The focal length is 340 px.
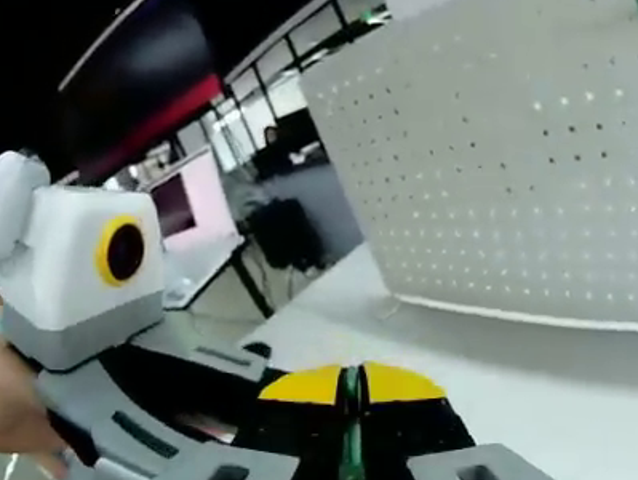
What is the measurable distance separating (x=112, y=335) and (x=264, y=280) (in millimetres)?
2822

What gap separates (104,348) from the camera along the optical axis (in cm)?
11.1

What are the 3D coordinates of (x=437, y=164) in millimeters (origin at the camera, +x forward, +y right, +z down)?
(341, 126, -80)

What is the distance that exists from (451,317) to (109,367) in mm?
422

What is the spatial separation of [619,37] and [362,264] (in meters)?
0.602

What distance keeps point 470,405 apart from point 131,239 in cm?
33.5

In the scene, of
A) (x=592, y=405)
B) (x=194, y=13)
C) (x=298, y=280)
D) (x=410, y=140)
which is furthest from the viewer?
(x=298, y=280)

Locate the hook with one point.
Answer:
(349, 453)

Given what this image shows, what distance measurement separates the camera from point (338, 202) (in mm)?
2485

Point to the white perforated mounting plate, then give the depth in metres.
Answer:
(602, 178), 0.211 metres

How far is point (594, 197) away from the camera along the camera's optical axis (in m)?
0.225

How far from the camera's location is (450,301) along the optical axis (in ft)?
1.455

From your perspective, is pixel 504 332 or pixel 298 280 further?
pixel 298 280

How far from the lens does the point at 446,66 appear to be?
0.268 m

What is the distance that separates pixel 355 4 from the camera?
3.183m

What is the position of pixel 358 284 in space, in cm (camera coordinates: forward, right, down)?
(62.9, 7.4, 8.3)

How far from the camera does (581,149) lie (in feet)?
0.703

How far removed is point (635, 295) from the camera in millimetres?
226

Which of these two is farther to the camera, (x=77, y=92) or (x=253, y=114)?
(x=253, y=114)
